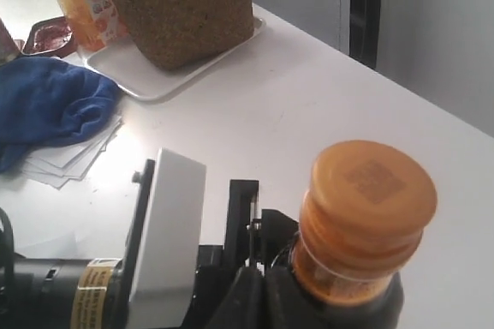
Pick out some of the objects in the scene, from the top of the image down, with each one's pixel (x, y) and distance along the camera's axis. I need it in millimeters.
1. orange plastic package: [94, 24], 673 mm
2. brown bread loaf: [171, 34], 586 mm
3. red food container: [54, 37], 727 mm
4. white tray: [121, 61], 654 mm

